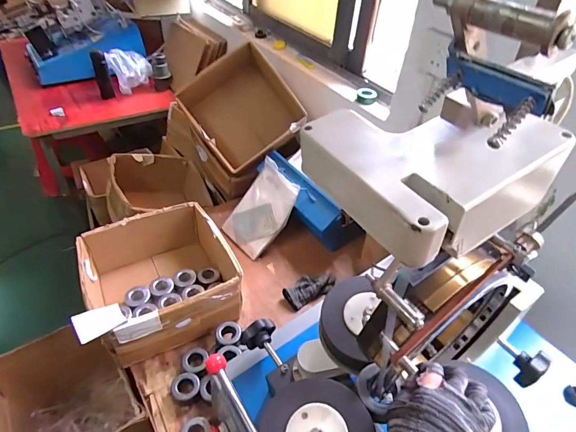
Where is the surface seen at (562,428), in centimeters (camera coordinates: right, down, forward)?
(45.8, 35.3, 61.4)

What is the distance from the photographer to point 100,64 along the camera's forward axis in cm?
164.9

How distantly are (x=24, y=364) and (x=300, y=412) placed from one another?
81.8 centimetres

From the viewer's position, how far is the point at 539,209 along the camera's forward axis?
79.5cm

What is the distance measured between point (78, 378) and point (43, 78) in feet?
4.879

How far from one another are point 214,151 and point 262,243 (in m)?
0.356

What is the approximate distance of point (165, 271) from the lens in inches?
43.48

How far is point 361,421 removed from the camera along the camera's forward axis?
1.396ft

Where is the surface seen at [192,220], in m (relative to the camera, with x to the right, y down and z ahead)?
(-0.278, 0.013, 1.087)

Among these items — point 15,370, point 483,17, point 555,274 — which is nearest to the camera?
point 483,17

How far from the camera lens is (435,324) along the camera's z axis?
39.9 centimetres

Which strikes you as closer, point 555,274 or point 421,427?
point 421,427

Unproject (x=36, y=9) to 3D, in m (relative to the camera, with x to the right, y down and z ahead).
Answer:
(-1.150, -0.948, 1.725)

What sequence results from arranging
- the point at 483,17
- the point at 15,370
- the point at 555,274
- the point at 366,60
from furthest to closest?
the point at 366,60 → the point at 15,370 → the point at 555,274 → the point at 483,17

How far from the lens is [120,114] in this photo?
1690mm

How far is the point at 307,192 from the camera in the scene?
43.88 inches

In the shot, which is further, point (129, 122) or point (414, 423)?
point (129, 122)

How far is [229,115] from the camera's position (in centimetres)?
141.5

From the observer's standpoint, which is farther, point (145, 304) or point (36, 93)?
point (36, 93)

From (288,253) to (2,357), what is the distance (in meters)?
0.753

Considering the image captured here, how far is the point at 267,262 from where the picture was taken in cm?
114.3

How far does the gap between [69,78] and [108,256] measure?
1270 mm

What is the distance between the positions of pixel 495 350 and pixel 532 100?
70.0 centimetres
